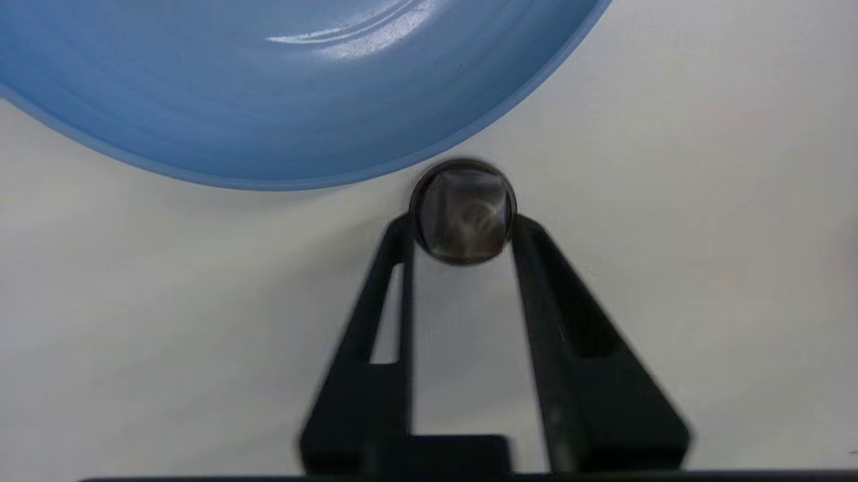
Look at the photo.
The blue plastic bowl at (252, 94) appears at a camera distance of 5.0 inches.
